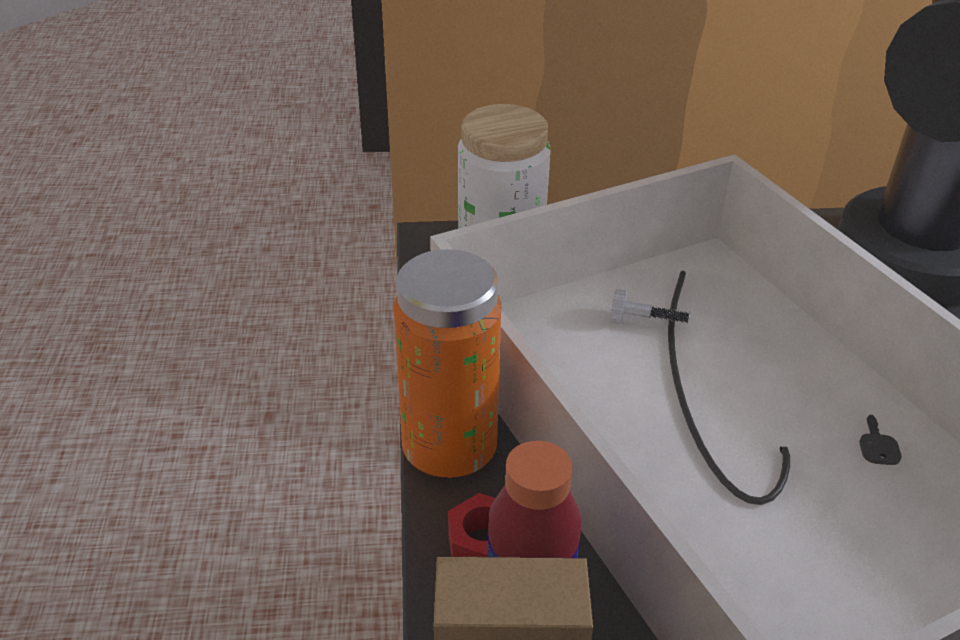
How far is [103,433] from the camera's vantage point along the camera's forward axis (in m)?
1.52

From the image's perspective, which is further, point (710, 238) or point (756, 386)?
point (710, 238)

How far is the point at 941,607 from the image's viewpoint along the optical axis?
0.52 m

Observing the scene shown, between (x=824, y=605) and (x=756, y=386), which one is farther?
(x=756, y=386)

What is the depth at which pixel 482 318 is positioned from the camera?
0.51 meters

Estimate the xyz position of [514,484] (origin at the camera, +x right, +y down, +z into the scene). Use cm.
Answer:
(1.5, 7.4, 42.7)

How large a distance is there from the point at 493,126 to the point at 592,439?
0.27m

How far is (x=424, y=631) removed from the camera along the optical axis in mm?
507

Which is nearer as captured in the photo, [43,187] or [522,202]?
[522,202]

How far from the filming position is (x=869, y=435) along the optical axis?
61.1cm

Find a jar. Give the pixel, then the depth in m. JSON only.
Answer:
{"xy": [502, 163], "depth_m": 0.678}

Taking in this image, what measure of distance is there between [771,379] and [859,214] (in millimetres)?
188

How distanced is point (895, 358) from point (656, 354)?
0.16m

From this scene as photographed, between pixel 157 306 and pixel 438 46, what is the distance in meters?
0.96

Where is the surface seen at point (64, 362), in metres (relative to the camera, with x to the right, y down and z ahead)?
(-0.719, 0.074, 1.652)

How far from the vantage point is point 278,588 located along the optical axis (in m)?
1.31

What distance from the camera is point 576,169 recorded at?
1154 mm

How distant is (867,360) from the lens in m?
0.67
